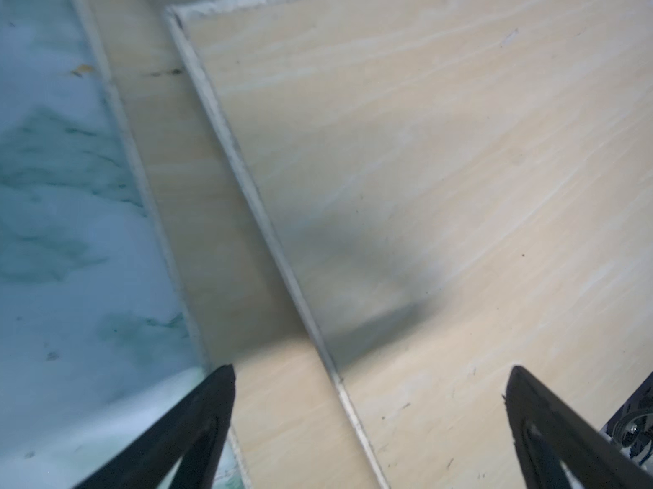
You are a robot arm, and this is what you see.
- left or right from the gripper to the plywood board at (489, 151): Right
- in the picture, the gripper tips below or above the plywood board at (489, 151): Below
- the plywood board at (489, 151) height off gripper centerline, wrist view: Up 6.0 centimeters
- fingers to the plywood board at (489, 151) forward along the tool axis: 5.3 centimeters
